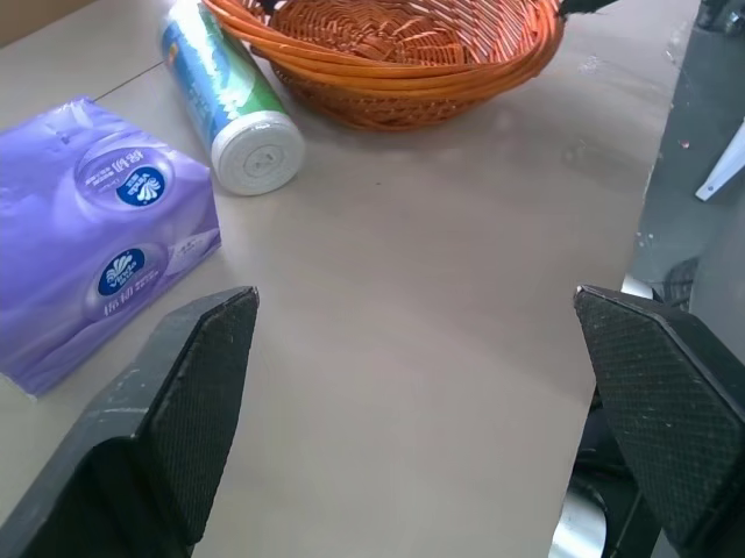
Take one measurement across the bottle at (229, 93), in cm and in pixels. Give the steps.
Real size ~ 5.2 cm
Edges: (189, 111), (265, 78)
Size in pixels = sqrt((265 - 189)**2 + (111 - 78)**2) = 83 px
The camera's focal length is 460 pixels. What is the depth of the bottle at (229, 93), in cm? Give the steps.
Depth = focal length * real size / size in pixels = 460 * 5.2 / 83 = 28.8 cm
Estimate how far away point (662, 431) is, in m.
0.072
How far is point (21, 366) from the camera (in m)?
0.184
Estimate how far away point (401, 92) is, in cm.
28.0
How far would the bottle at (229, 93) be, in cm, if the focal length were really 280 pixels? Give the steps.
Depth = focal length * real size / size in pixels = 280 * 5.2 / 83 = 17.5 cm
